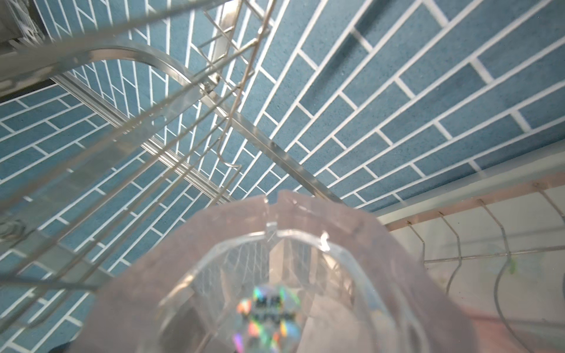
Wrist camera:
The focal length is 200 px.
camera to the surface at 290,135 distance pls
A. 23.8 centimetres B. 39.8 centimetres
B
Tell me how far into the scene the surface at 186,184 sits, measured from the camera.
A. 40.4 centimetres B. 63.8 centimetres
B
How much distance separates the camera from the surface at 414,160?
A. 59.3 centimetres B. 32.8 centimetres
B
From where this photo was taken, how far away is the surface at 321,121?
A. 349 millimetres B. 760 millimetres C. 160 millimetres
A
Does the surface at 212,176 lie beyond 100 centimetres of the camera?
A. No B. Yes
A
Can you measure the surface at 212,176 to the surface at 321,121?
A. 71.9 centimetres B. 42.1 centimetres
B
